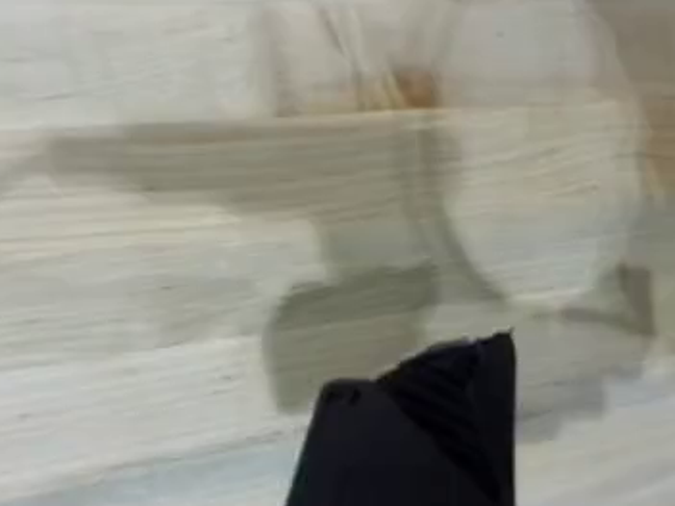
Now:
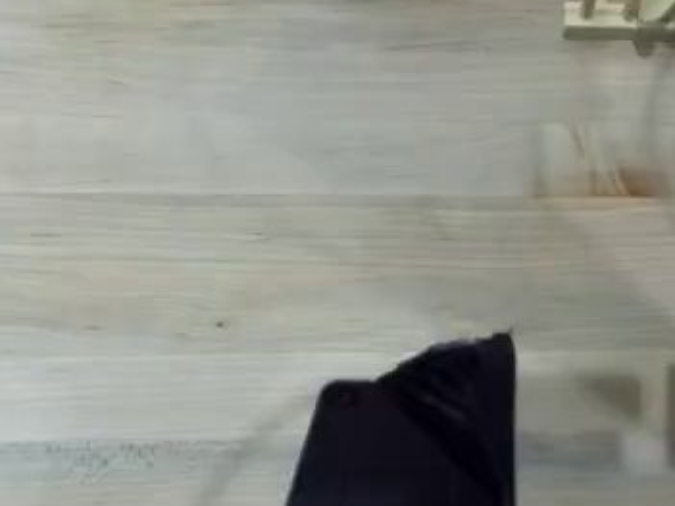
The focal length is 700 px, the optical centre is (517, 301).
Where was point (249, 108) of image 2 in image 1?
out of view
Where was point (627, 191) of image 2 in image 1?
[407, 101]
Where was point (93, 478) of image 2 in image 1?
out of view
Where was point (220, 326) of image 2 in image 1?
out of view
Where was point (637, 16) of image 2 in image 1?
out of view
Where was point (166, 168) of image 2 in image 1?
out of view
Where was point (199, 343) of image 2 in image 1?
out of view
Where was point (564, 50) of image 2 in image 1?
out of view
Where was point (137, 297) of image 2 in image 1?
out of view
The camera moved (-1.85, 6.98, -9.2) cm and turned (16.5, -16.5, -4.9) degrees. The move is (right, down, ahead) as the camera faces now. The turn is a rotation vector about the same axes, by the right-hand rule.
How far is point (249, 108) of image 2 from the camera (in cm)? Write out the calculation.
Same point in image 1: out of view, so can't triangulate
Depth by eye ≈ 41.2 cm
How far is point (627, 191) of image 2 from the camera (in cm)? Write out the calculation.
Same point in image 1: (407, 101)
Lens distortion: small
With the camera's turn undone = (407, 101) rotated by (-16.5, 16.5, 4.9) degrees = (620, 309)
Disparity in y = 309 - 191 = 118 px
Pixels from centre = 309 - 301 = 8 px
Depth = (focal length * move down - pixels from centre * move ahead) / disparity = (700 * 6.98 - 8 * (-9.2)) / 118 = (4886 - (-73.6)) / 118 = 4959.6 / 118 = 42.0 cm
